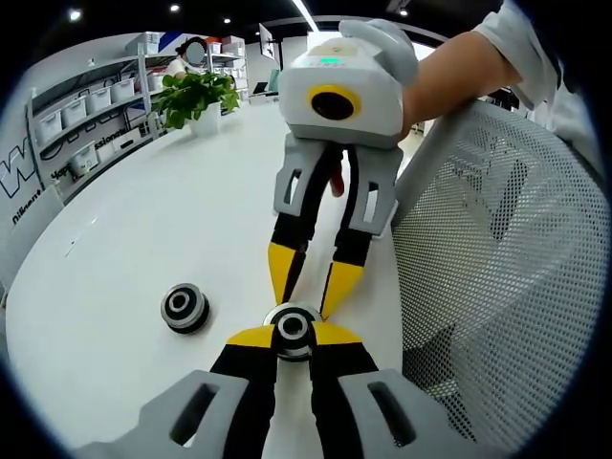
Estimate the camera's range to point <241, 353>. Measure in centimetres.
7.6
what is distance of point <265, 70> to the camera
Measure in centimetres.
378.9
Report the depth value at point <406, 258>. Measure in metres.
0.214
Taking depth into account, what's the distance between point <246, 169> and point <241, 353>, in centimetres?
33.9
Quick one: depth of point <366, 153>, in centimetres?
12.4
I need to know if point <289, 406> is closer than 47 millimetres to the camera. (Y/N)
N.
